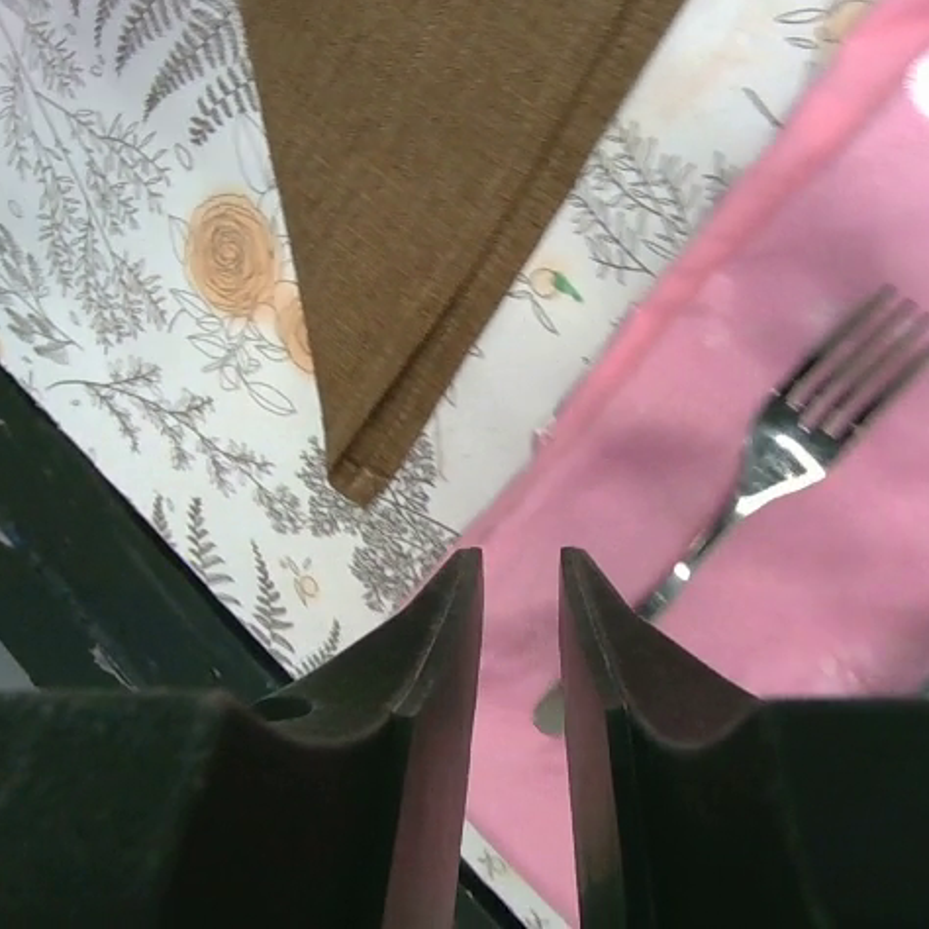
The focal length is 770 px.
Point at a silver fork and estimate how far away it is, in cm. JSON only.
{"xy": [814, 414], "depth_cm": 19.0}
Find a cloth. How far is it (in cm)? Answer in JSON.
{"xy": [436, 120], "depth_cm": 21.2}
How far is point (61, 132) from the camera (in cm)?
27.2
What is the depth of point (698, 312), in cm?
19.0
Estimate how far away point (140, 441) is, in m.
0.293
